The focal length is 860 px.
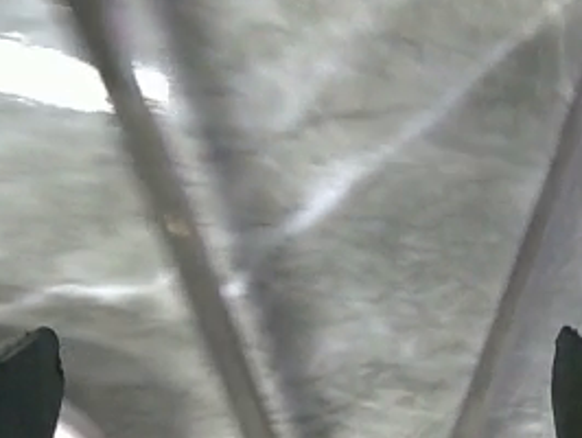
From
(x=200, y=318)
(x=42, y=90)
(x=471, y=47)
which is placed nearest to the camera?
(x=471, y=47)

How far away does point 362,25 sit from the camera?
19.1 centimetres

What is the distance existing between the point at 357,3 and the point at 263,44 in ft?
0.077

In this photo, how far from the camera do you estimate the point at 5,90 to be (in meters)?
0.214

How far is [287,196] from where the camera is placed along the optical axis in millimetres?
212

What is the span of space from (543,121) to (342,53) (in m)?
0.048

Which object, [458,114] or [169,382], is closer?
[458,114]

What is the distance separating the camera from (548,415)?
0.746ft

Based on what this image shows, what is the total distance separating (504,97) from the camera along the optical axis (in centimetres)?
19.2

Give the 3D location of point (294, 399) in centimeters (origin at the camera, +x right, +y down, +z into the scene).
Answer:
(0.1, 5.0, 24.0)

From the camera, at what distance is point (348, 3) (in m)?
0.189

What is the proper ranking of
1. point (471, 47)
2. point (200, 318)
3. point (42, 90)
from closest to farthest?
point (471, 47)
point (42, 90)
point (200, 318)

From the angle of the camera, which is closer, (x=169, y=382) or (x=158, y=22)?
(x=158, y=22)

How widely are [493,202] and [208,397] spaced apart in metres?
0.099

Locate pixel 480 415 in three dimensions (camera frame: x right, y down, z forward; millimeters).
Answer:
(52, 53, 231)

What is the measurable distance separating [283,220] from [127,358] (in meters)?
0.065

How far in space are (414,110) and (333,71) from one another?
0.81 inches

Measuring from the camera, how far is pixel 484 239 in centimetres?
20.8

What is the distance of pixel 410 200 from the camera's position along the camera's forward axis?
0.679 ft

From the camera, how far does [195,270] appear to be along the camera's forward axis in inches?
8.92

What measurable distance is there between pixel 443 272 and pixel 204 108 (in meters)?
0.071

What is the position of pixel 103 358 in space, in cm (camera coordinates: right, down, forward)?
(-5.3, 3.9, 24.5)

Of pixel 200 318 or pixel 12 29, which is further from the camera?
pixel 200 318
